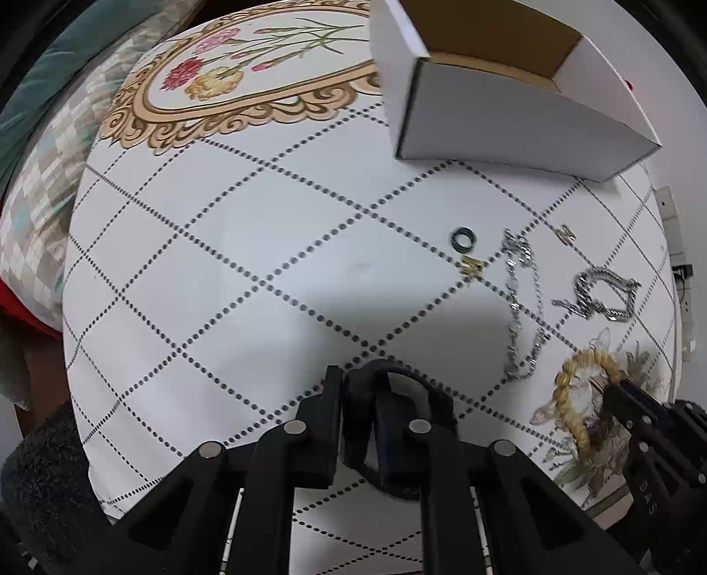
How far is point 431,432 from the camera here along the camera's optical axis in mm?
73

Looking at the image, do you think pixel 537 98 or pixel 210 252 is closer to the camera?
pixel 537 98

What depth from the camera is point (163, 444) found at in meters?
0.120

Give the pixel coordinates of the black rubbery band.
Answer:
(392, 382)

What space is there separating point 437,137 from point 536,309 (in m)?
0.106

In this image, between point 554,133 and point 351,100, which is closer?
point 554,133

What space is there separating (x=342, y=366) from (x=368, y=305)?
0.032m

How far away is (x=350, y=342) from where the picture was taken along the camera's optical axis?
0.129m

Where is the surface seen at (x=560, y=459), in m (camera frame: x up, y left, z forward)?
(-0.111, -0.137, 0.118)

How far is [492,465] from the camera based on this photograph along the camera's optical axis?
0.059 meters

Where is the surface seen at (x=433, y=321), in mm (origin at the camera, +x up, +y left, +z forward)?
(-16, -39, 130)

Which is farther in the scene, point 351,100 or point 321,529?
point 351,100

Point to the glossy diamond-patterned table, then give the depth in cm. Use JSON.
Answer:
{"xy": [216, 264], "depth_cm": 13.4}

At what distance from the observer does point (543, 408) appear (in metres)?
0.123

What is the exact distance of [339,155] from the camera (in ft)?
0.461

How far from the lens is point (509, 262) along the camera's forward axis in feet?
0.436

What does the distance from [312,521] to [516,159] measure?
251mm

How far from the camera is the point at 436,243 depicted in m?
0.134

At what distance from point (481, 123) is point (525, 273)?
8.4 cm
